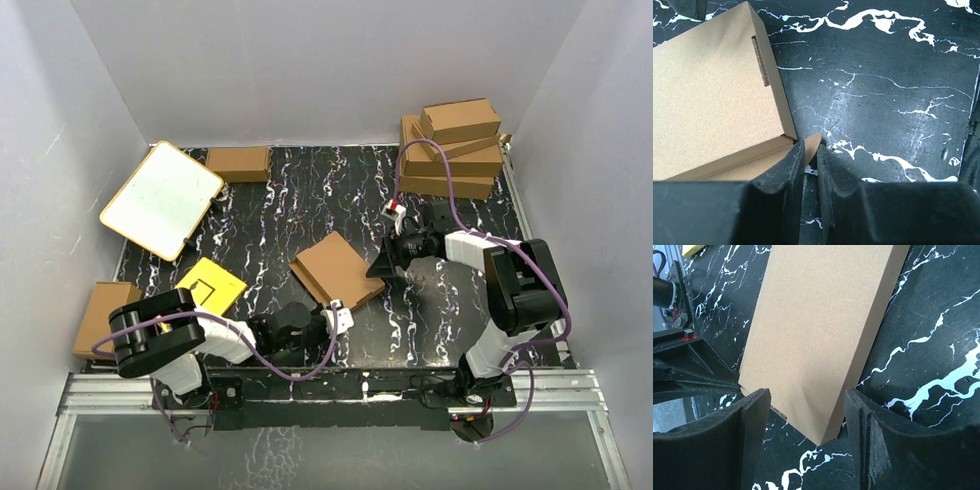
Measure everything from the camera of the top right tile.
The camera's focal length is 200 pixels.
[request] What's the distance to the box at <709, 92> from the camera position (cm)? Format: JSON
[reply] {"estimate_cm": 16.2}
[request] Which of these two is further from the camera: the point at <923, 64>, the point at <785, 74>? Format: JSON
[reply] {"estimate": "point at <785, 74>"}
[request] Compute the depth of the point at <820, 150> in camera coordinates. Answer in cm. Format: JSON
[reply] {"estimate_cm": 12.8}
[request] I'd like the distance from the camera to the point at <897, 144>. Answer in cm. Format: JSON
[reply] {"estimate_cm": 15.2}
[request] How far does the camera sit from the point at <905, 156> (cm)? Format: JSON
[reply] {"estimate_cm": 14.8}
[request] Could you tell me how far apart the box at <709, 92> and the point at <905, 156> really are (cm)? Format: JSON
[reply] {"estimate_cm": 16.1}
